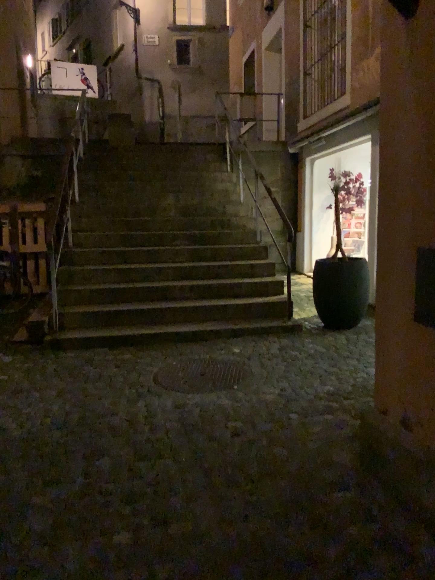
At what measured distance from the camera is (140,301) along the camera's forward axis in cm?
488

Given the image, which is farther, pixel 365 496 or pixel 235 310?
pixel 235 310

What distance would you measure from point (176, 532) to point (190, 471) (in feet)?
1.37

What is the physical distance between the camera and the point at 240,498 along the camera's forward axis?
2076mm

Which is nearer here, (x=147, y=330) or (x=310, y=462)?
(x=310, y=462)

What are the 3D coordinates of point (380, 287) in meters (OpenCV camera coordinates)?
(0.71, 0.02, 2.06)

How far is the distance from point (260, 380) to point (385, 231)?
1.72m

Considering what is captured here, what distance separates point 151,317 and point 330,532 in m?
3.12

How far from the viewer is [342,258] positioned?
184 inches

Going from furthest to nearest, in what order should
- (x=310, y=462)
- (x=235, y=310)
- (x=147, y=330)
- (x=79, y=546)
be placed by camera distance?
(x=235, y=310), (x=147, y=330), (x=310, y=462), (x=79, y=546)

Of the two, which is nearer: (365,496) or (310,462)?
(365,496)

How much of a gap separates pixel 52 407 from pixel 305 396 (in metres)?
1.61

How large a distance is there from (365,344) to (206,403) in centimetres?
170

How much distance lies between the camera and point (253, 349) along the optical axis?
414cm

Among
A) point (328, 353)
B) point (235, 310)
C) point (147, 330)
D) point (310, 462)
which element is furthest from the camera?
point (235, 310)

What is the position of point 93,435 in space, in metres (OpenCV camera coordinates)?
(-0.68, 0.84, 2.64)

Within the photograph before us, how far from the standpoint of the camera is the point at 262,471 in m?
2.26

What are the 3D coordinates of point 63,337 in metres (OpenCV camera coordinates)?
(-1.38, 0.49, 4.31)

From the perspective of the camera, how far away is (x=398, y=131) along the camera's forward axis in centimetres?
190

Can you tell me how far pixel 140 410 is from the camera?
296 centimetres

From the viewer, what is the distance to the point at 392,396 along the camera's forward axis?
2047mm

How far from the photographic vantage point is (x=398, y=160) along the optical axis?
6.28ft

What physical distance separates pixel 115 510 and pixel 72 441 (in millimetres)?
665
